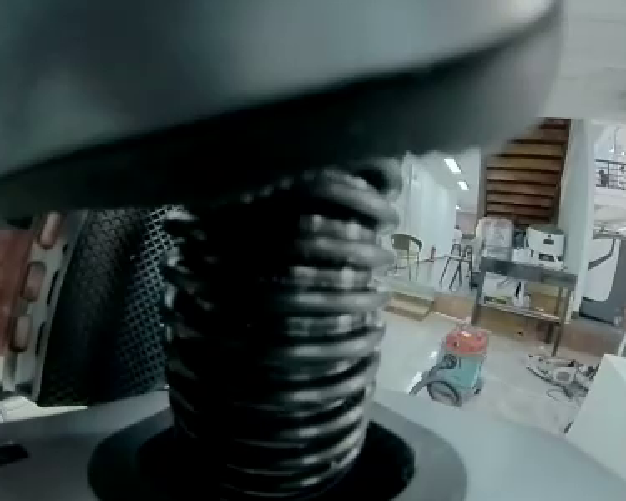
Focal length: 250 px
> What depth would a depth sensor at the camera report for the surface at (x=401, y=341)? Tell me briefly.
Estimated at 2.29 m.
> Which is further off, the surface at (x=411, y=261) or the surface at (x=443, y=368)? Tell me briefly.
The surface at (x=411, y=261), I'd say.
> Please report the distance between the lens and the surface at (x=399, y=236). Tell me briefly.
Roughly 3.88 m.
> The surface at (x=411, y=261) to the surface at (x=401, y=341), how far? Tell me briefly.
Best guess: 2.12 m.
